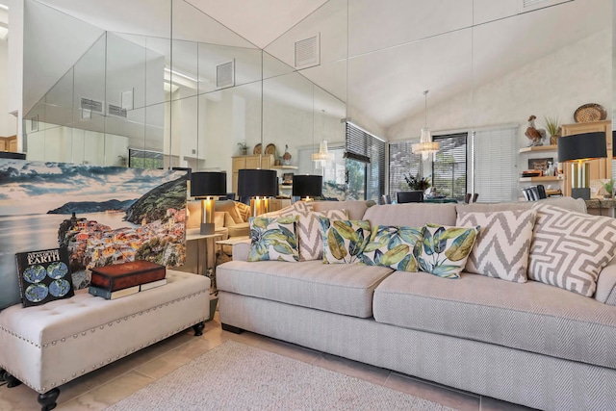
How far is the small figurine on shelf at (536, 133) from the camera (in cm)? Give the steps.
Endpoints: (529, 116), (542, 145)
Actual span ≈ 37.3 cm
Span in pixels = √((542 - 529)² + (145 - 116)²) = 32 px
Focal length ≈ 320 px
Depth = focal length × actual span / span in pixels = 320 × 37.3 / 32 = 373.0 cm
